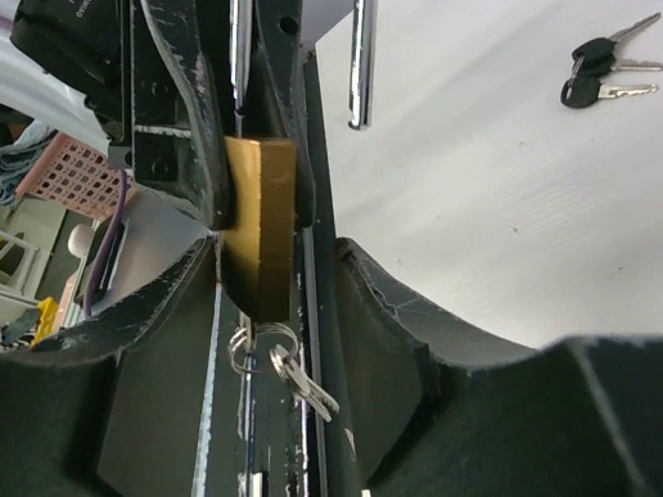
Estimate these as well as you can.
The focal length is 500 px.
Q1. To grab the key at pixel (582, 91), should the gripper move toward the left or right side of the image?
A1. right

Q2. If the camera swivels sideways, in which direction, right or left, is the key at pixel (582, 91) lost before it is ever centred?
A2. left

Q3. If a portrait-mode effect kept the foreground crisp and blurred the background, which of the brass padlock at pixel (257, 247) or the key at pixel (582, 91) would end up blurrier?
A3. the key

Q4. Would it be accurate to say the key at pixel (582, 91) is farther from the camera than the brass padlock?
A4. yes

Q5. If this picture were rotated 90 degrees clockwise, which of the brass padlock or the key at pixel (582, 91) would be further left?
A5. the brass padlock

